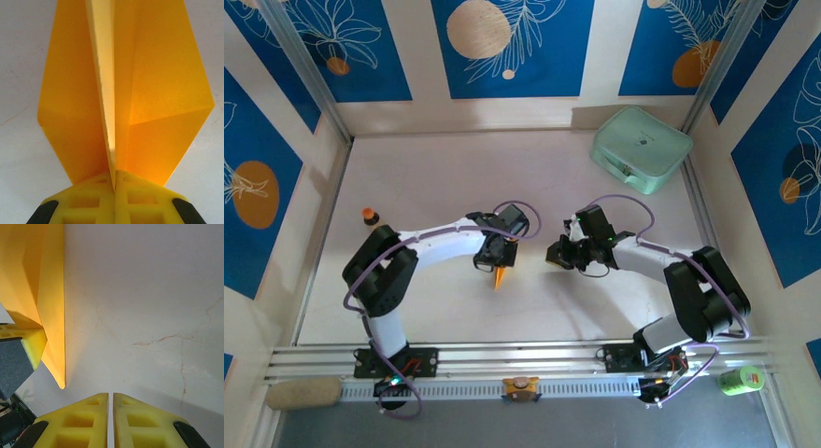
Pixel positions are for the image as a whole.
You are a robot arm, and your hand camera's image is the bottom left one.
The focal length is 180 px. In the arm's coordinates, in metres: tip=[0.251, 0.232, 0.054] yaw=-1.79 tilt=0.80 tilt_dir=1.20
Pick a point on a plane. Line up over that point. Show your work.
Plane: pixel (51, 298)
Going straight down, the gripper lands at: (157, 370)
Error right in the image ≈ -0.109 m
Error up in the image ≈ 0.036 m
Image right, in the arm's axes = (cos(yaw), sin(yaw)) = (cos(-1.79), sin(-1.79)) = (-0.217, -0.976)
Image up, in the arm's axes = (-sin(yaw), cos(yaw)) = (0.976, -0.217)
Move = error right · image right + error up · image up = -0.109 · (-0.217, -0.976) + 0.036 · (0.976, -0.217) = (0.059, 0.099) m
New position = tip + move = (0.251, 0.232) + (0.059, 0.099) = (0.310, 0.331) m
Length of the move = √(0.059² + 0.099²) = 0.115 m
Lined up already (within 0.02 m)? 0.115 ≥ 0.02, so no
